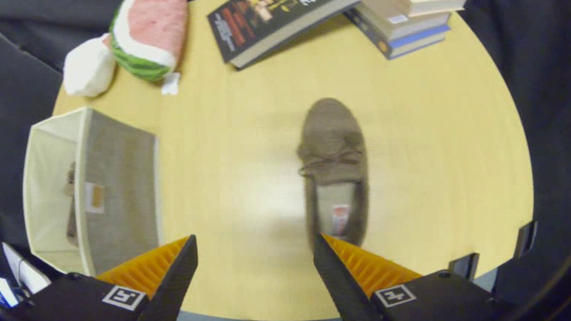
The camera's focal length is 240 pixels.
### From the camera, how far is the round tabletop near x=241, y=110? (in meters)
0.372 m.

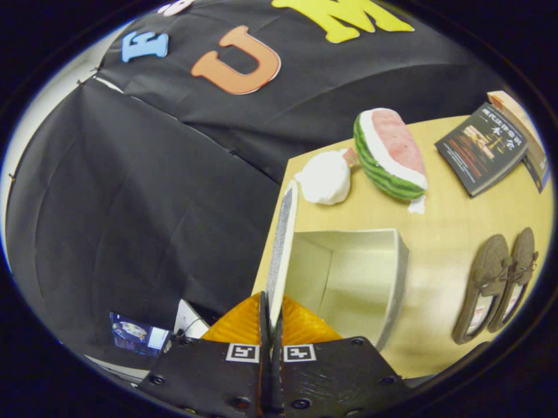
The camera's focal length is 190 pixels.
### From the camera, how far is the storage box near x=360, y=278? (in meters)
0.357 m.

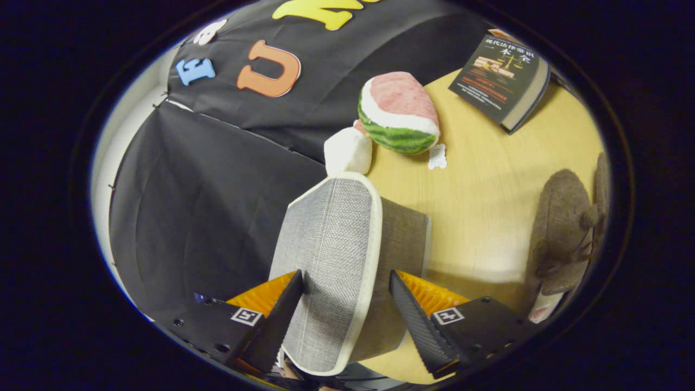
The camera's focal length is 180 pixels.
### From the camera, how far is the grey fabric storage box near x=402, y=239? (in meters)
0.185 m.

